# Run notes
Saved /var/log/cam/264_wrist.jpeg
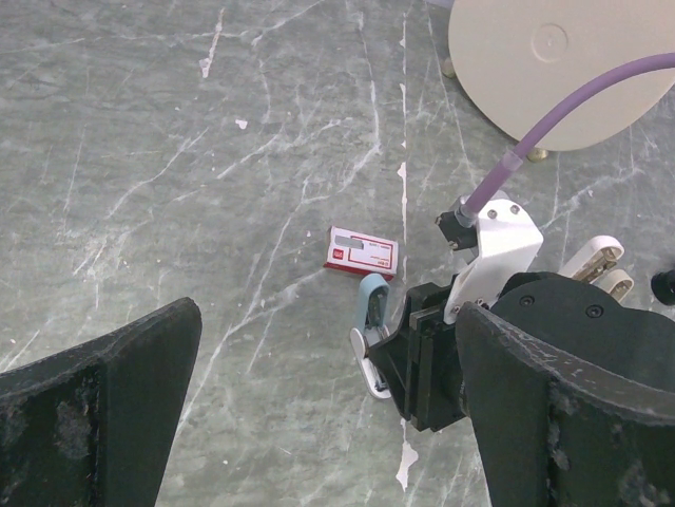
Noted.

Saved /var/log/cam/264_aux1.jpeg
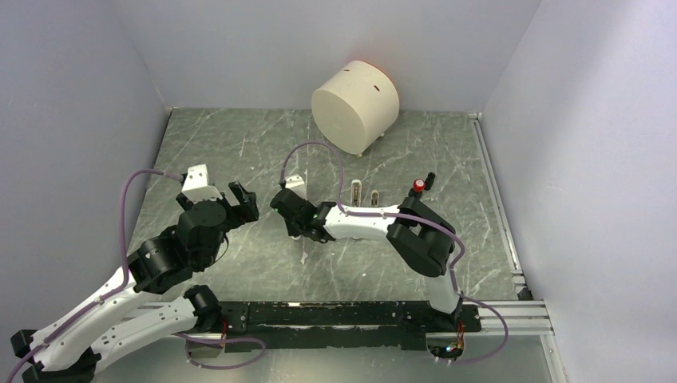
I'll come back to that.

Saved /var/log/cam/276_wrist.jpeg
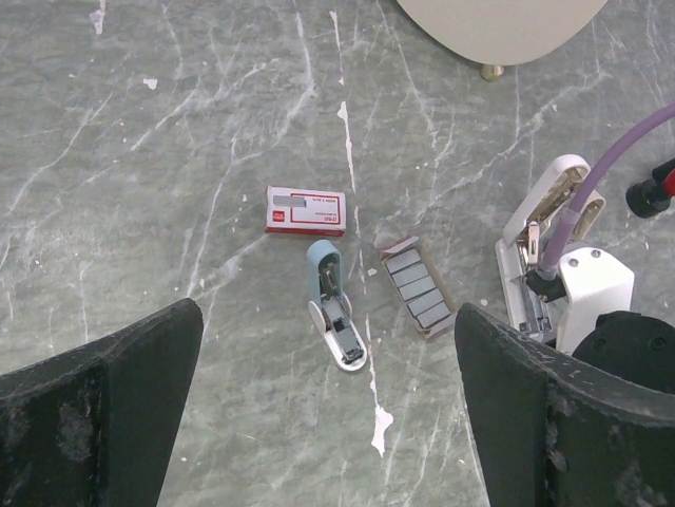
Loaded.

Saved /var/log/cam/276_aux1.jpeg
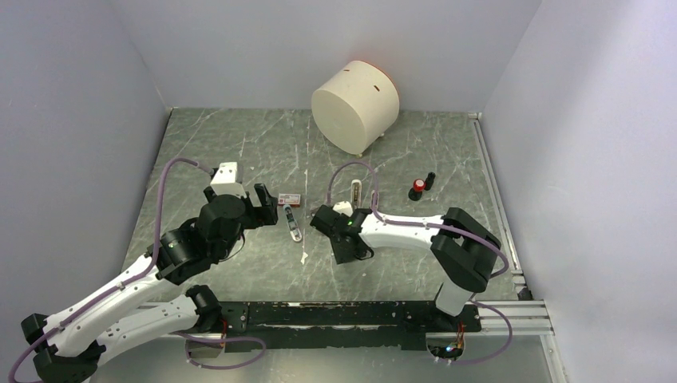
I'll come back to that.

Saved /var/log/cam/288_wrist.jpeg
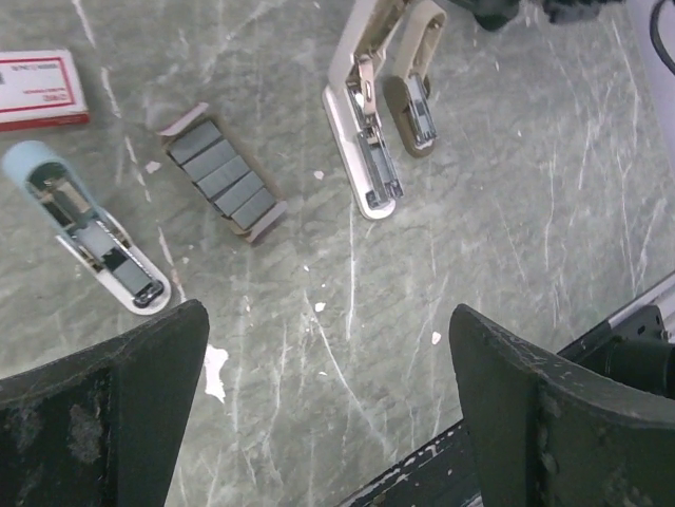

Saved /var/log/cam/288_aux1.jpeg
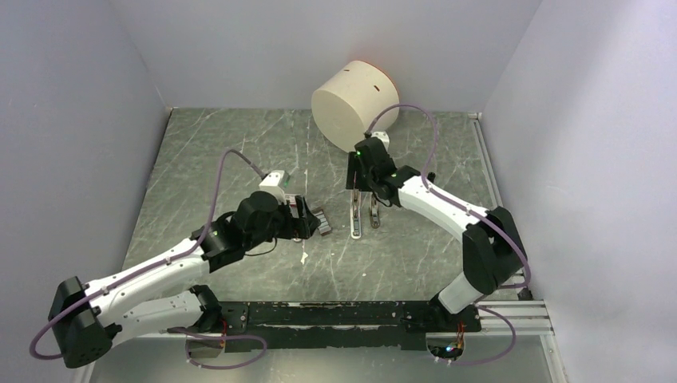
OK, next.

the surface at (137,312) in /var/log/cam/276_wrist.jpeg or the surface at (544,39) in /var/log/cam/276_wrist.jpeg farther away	the surface at (544,39) in /var/log/cam/276_wrist.jpeg
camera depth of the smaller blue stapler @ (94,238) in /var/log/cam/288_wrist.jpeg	0.25 metres
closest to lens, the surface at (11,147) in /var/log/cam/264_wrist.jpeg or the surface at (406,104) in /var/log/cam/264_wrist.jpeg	the surface at (11,147) in /var/log/cam/264_wrist.jpeg
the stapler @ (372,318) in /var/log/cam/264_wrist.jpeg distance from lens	0.39 metres
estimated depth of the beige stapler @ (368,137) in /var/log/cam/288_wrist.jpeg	0.32 metres
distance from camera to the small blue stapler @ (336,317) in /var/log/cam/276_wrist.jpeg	0.37 metres
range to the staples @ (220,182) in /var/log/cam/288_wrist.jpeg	0.29 metres
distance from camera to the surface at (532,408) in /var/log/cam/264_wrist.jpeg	0.09 metres
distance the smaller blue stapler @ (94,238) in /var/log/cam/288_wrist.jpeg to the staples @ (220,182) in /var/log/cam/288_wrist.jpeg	0.08 metres
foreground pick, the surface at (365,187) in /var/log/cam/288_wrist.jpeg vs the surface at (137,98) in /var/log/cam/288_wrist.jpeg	the surface at (137,98) in /var/log/cam/288_wrist.jpeg
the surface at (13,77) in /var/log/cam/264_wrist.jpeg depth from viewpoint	0.42 metres
